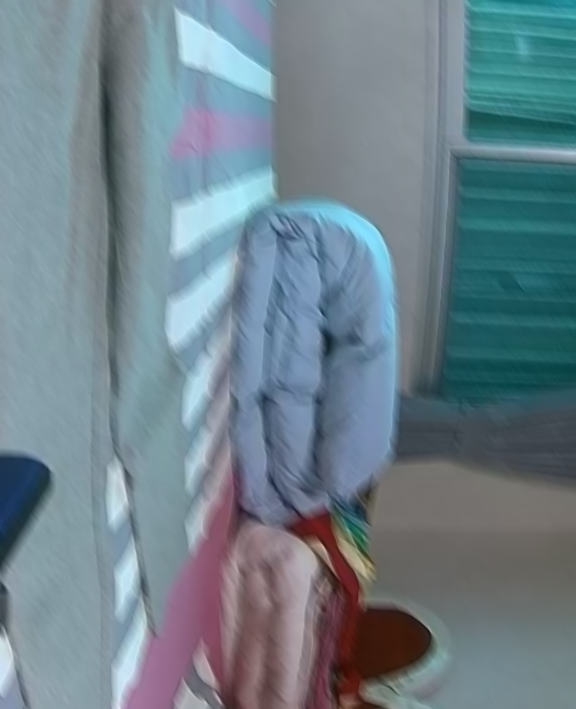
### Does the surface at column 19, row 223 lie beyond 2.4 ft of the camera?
No

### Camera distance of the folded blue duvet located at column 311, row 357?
Maybe 4.0 ft.

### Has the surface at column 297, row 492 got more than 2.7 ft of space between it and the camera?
Yes

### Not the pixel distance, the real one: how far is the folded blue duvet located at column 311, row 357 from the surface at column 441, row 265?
About 3.3 ft apart.

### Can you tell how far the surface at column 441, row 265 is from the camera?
Approximately 6.9 ft.

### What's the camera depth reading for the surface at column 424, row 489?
Maybe 7.7 ft.

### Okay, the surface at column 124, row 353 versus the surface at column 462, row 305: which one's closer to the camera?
It's the surface at column 124, row 353.

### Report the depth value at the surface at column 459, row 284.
About 7.1 ft from the camera.

